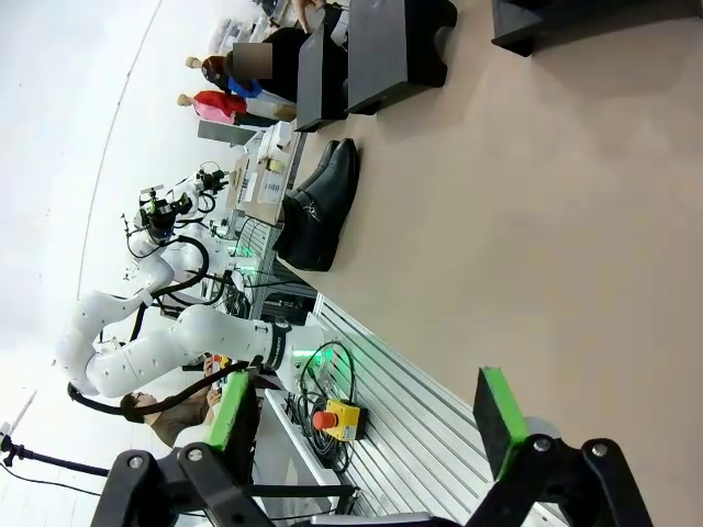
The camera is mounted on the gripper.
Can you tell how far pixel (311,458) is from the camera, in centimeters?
88.4 cm.
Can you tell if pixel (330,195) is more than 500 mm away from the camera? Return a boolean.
true
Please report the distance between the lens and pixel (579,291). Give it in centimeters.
28.5 cm.
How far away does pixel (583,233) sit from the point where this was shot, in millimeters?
Roughly 290 mm from the viewpoint.
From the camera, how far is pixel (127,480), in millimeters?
Looks like 83 mm.
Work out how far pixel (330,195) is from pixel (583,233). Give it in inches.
About 20.2 in, straight-line.
